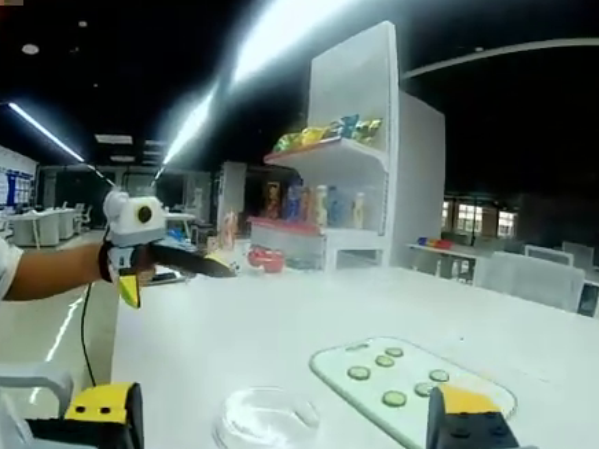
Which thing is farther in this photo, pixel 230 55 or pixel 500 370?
pixel 230 55

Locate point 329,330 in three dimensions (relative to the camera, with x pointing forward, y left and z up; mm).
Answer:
(532, -58, -203)

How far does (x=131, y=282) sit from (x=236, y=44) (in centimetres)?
336.1

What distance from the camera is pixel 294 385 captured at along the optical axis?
0.33m

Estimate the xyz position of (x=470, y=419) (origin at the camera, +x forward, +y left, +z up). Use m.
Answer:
(0.065, -0.056, -0.061)

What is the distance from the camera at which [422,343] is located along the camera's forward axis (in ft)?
1.55

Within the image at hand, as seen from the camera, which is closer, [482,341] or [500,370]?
[500,370]

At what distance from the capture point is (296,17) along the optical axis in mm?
1908

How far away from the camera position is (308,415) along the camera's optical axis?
26.9 centimetres

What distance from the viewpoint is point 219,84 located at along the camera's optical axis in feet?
12.33

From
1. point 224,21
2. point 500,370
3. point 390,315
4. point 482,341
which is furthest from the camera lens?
point 224,21

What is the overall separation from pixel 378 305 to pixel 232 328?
39.3cm

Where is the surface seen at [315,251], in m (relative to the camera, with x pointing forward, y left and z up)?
(1.150, -0.063, -0.109)

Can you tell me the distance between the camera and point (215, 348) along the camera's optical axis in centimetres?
41.2

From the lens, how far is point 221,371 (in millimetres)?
347

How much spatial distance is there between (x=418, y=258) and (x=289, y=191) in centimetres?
218.3

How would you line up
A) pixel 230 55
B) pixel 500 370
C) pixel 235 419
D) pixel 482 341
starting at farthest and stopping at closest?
pixel 230 55
pixel 482 341
pixel 500 370
pixel 235 419

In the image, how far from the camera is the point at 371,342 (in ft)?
1.54

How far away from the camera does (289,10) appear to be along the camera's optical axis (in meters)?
1.82

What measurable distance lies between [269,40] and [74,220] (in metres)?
6.21

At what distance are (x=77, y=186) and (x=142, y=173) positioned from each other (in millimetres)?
1723

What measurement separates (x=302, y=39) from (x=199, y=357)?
10.777ft

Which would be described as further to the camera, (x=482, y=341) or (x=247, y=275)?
(x=247, y=275)
